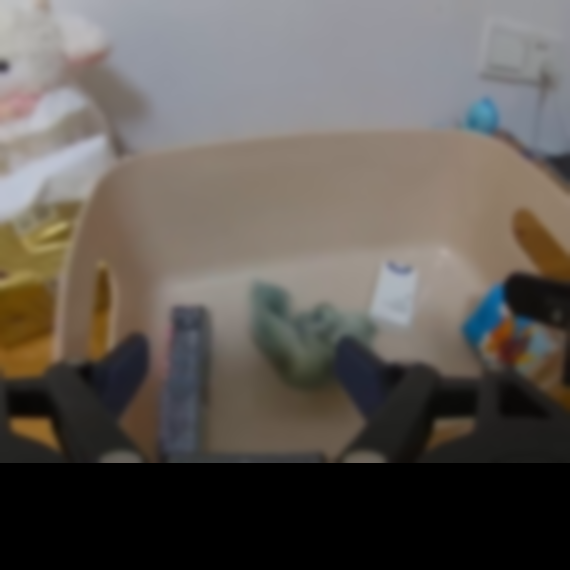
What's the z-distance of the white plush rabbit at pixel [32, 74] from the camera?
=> I'd say 0.307 m.
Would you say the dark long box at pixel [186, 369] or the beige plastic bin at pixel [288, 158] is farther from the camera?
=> The beige plastic bin lies farther out.
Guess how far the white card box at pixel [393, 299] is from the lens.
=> Looks like 0.306 m.
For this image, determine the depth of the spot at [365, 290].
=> It's roughly 0.325 m from the lens.
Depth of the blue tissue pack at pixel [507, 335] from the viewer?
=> I'd estimate 0.259 m.
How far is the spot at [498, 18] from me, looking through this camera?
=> That's 0.490 m.
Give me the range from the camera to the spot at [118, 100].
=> About 0.452 m.
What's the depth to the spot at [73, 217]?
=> Maybe 0.279 m.
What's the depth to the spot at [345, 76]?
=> About 0.506 m from the camera.
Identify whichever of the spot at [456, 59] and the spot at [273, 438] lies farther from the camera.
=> The spot at [456, 59] is deeper.
